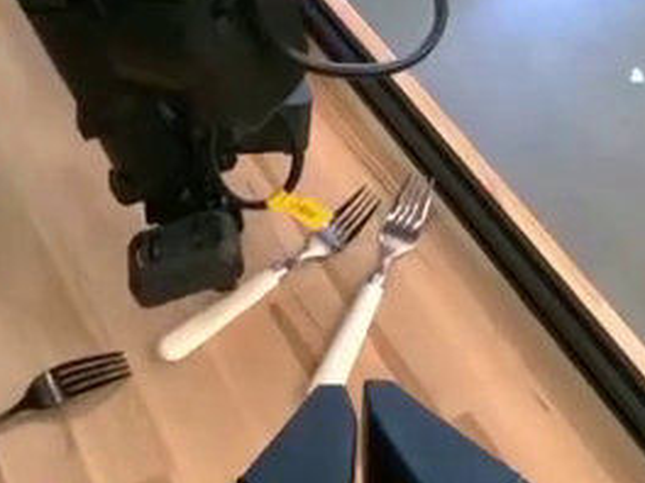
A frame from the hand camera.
pixel [636, 211] distance from lens ... 161.5 centimetres
distance camera to pixel [528, 67] ... 184.3 centimetres
pixel [128, 37]/pixel [147, 379] closer to camera ... pixel [128, 37]
range to pixel [35, 171] ... 54.9 centimetres
